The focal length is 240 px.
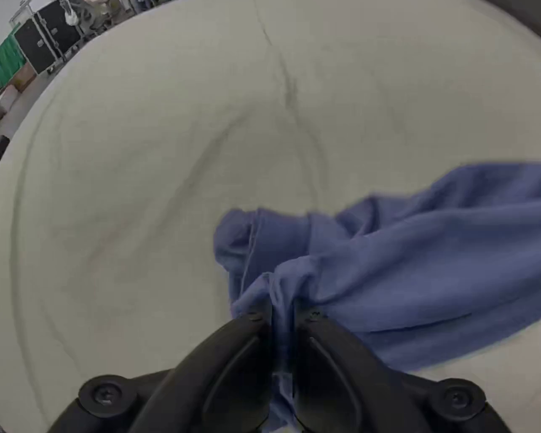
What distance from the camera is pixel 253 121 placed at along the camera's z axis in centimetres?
23.7

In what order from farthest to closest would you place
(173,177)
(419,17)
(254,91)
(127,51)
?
(127,51)
(419,17)
(254,91)
(173,177)

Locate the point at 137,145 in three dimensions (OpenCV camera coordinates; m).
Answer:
(-0.163, -0.084, 0.256)

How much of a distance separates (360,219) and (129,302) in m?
0.199

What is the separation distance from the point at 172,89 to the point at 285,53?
17.4 centimetres

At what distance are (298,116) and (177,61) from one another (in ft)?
0.921

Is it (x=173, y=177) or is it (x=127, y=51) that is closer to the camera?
(x=173, y=177)

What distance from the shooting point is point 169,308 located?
16.7 centimetres

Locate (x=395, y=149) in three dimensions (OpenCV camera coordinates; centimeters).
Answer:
(11.4, -6.0, 19.5)

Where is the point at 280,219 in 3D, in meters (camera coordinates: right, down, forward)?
(0.007, 0.003, 0.174)

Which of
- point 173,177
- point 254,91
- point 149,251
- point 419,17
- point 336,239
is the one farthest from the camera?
point 419,17

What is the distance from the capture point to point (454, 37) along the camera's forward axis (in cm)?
28.7

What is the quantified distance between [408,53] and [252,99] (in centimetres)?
25.6

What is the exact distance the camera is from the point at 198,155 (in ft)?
0.748

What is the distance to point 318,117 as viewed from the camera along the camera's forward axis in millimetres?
225

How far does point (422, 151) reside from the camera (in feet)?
0.619

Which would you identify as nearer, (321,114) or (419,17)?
(321,114)

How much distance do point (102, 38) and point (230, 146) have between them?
1.131 meters

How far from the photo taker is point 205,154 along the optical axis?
0.743 ft

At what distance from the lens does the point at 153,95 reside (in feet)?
0.994

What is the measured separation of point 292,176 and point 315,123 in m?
0.068

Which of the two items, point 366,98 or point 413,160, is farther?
point 366,98

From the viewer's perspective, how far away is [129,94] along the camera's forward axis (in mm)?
324
